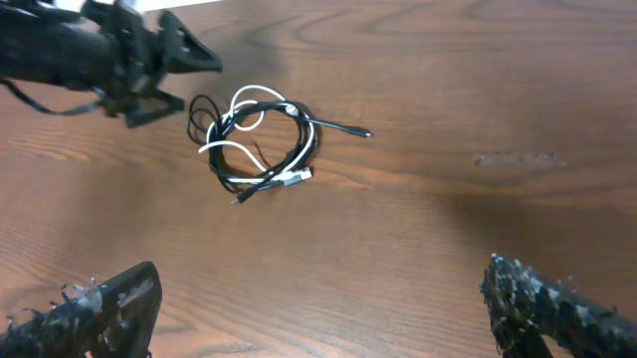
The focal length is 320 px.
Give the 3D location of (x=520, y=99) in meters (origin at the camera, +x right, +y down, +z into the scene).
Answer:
(0.219, -0.083, 0.342)

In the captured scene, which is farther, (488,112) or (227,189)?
(227,189)

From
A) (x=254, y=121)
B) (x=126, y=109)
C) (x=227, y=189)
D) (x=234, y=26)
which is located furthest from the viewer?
(x=234, y=26)

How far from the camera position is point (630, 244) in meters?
0.263

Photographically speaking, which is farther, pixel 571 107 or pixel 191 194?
pixel 191 194

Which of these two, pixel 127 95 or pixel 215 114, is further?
pixel 215 114

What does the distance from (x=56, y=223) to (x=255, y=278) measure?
0.346 m

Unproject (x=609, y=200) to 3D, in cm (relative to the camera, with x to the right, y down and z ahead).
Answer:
(25.7, 2.0, 27.9)

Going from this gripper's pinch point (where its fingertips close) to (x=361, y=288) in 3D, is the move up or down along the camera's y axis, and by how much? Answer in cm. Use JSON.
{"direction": "down", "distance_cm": 7.2}

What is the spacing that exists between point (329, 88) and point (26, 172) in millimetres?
539

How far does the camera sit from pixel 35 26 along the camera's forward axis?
10.11 inches

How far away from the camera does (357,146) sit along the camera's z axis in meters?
0.377

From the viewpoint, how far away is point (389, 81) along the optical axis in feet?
1.322

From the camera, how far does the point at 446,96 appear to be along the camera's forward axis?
1.216ft

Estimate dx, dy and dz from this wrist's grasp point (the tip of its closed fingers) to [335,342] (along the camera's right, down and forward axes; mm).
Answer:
(19, 118, 202)

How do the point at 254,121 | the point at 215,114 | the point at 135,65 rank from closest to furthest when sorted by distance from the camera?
the point at 135,65 → the point at 254,121 → the point at 215,114

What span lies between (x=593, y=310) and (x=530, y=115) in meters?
0.328

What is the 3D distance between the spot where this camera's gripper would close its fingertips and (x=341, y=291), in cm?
23.3

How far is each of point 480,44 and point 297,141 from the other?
251 millimetres

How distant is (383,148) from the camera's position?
366mm

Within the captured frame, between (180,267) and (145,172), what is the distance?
16.4 centimetres

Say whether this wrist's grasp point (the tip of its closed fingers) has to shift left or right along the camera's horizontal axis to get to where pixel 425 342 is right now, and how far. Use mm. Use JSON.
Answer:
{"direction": "right", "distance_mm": 95}

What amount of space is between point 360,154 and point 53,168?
0.512 metres

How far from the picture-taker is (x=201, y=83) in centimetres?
51.0

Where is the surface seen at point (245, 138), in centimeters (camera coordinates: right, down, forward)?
(-9.4, -5.2, 43.2)

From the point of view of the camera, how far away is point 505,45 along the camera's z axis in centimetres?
37.6

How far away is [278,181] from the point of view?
0.375 m
